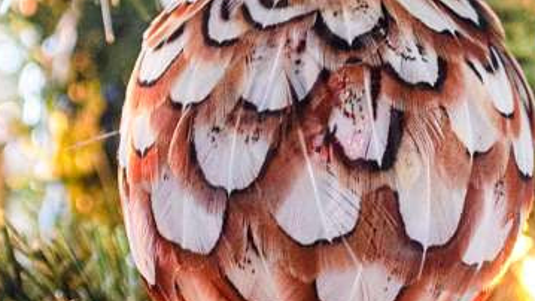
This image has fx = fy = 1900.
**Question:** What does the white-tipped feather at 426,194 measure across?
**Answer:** roughly 0.5 inches

